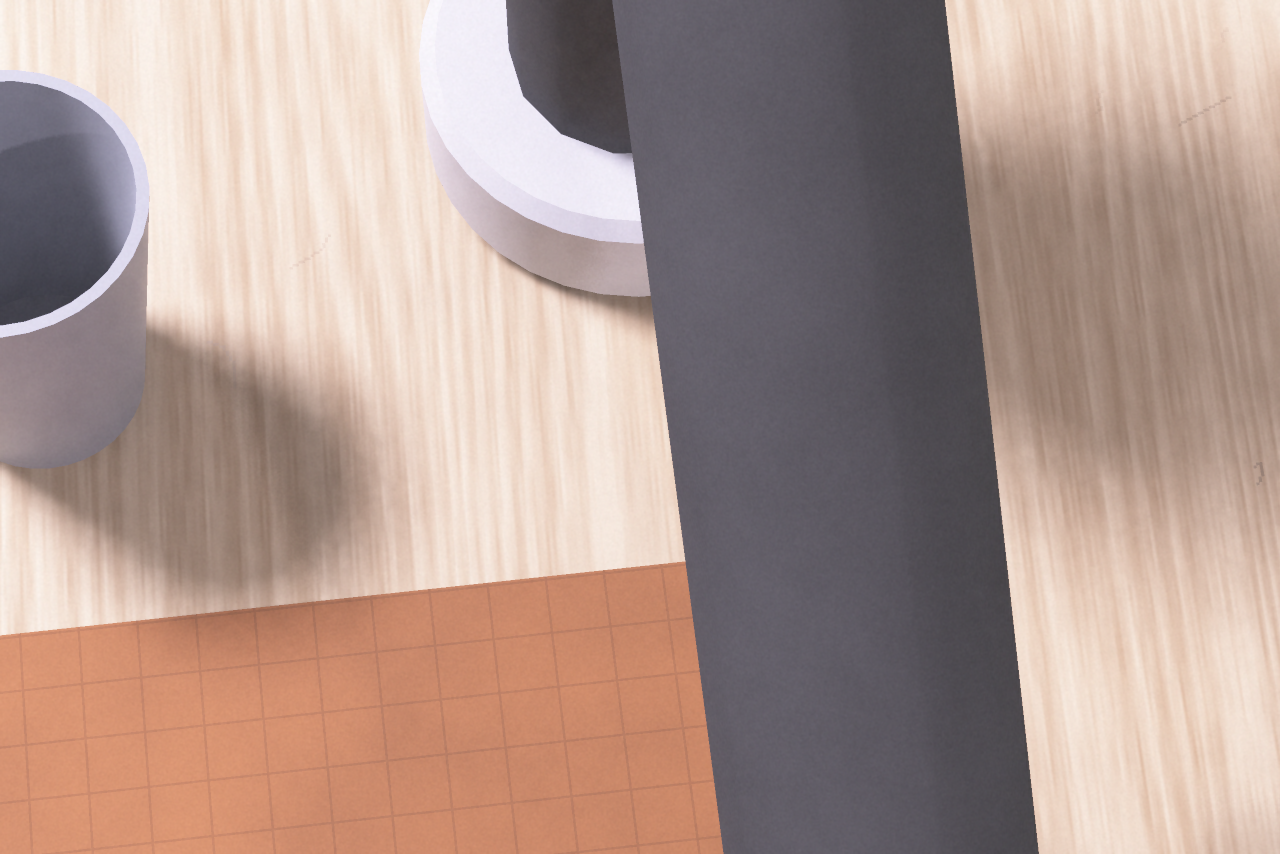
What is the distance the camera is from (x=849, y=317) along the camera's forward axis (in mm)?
783

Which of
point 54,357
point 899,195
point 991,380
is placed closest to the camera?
point 899,195

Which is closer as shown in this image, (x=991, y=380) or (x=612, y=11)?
(x=612, y=11)

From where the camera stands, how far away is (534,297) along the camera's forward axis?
40.95 inches

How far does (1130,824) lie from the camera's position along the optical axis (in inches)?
38.49

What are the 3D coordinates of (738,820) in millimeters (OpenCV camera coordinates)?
(19, 77, 824)

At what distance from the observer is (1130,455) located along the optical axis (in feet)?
3.348

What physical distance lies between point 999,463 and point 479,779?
5.89 inches

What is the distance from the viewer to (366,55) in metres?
1.072

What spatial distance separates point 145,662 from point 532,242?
13.9 centimetres

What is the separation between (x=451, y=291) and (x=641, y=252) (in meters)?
0.054

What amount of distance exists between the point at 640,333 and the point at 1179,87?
154 millimetres

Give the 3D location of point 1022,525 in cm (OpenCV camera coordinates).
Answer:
(9.2, 2.4, 101.2)

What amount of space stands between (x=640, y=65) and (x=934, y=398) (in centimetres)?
8.4

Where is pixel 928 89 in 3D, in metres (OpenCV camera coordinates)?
(0.054, -0.063, 0.785)

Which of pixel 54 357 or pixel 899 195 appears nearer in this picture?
pixel 899 195

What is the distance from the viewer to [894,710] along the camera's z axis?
802mm

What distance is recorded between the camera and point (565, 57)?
987mm

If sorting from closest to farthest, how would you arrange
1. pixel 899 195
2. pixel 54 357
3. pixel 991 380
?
1. pixel 899 195
2. pixel 54 357
3. pixel 991 380

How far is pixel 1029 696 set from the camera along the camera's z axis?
39.06 inches

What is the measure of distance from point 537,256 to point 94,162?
11.5 cm

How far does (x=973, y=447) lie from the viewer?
804 mm

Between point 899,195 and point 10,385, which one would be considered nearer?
point 899,195
